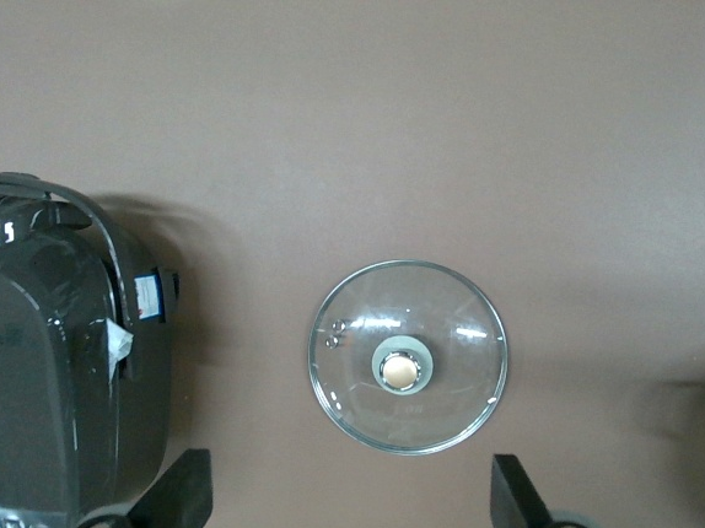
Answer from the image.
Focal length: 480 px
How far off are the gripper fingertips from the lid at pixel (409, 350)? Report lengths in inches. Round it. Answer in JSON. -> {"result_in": 15}
